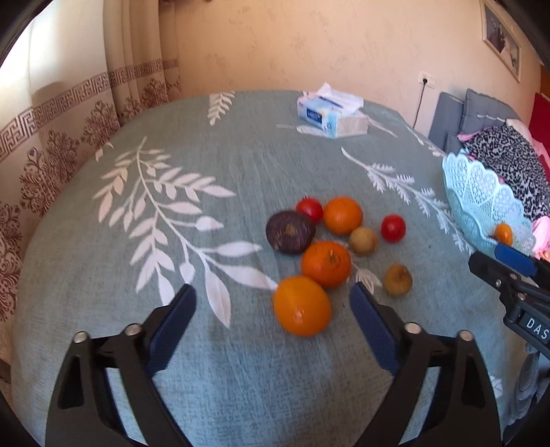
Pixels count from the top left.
Compute the depth of the surface at (206, 220) in camera coordinates. In millimetres, please. A rough figure will do.
=> Approximately 207 millimeters.
How far apart, point to point, are the surface at (256, 167) and the surface at (344, 214)? In millimetres, please. A rough figure will do.
=> Approximately 139 millimeters.
If you stretched a string from the surface at (128, 182) straight to the surface at (114, 178), how long would it be? In millimetres, please. A rough figure will do.
=> Approximately 35 millimeters.
